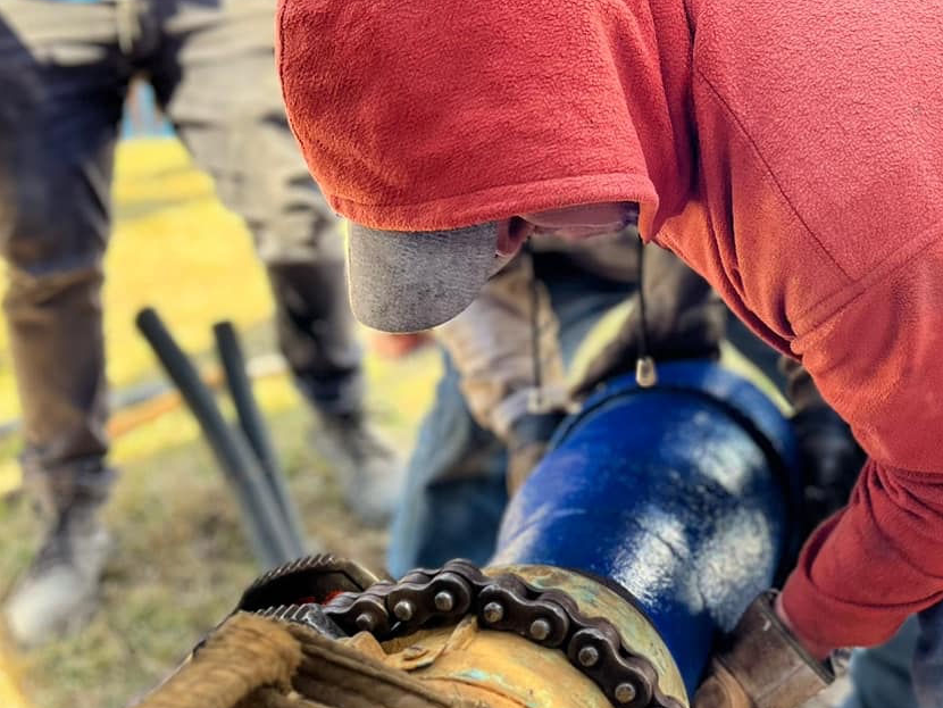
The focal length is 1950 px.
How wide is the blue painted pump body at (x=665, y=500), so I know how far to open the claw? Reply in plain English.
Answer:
0.2 meters
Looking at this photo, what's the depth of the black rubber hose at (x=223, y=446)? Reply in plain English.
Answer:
I'd estimate 2.3 meters.
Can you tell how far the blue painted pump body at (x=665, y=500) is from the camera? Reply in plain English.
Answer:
Looks like 1.4 meters.
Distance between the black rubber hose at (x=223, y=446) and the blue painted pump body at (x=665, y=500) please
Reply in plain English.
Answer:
About 1.0 meters.
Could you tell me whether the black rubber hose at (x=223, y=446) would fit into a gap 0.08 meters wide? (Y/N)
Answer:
Y
